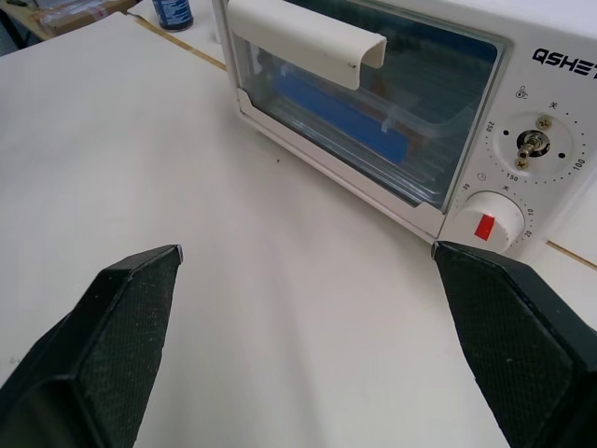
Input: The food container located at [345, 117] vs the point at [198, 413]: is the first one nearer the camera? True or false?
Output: false
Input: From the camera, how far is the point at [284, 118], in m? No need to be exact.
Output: 0.37 meters
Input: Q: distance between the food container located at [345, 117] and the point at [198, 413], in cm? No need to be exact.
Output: 25 centimeters
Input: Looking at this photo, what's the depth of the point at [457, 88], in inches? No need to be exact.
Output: 8 inches
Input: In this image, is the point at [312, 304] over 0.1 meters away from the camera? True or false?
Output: true
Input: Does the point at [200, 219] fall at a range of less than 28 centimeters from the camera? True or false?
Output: false
